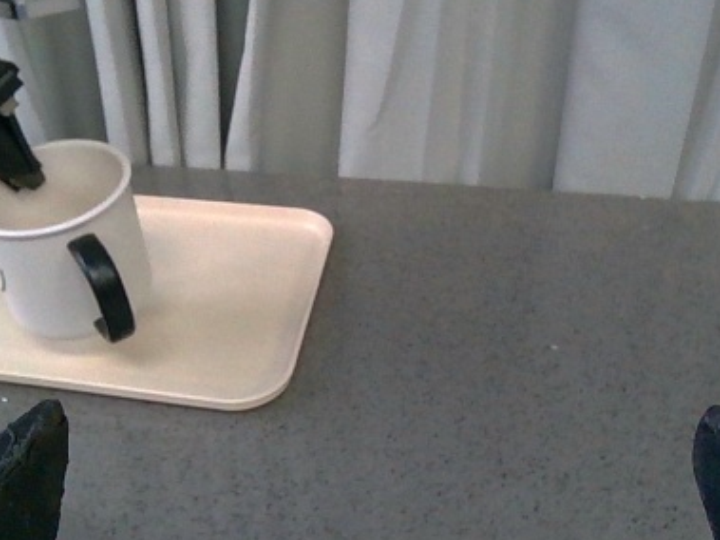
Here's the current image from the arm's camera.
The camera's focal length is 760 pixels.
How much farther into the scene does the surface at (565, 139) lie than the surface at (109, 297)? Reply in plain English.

I'd say 23.6 centimetres.

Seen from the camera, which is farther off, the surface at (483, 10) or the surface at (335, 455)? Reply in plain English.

The surface at (483, 10) is more distant.

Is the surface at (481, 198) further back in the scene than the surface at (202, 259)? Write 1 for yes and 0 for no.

1

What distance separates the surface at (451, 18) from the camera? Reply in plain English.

58.1 centimetres, roughly.

